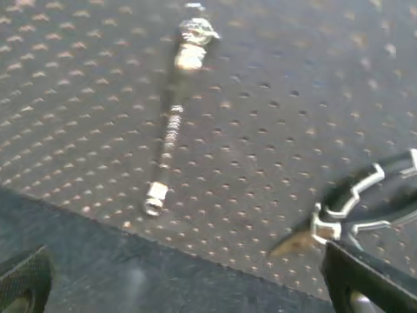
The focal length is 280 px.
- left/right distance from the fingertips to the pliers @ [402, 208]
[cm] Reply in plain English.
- Measured left/right from the fingertips, the pliers @ [402, 208] sits 17.9cm to the right.
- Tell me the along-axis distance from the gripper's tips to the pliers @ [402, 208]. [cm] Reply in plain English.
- The gripper's remaining advance to be level with the pliers @ [402, 208] is 13.4cm.
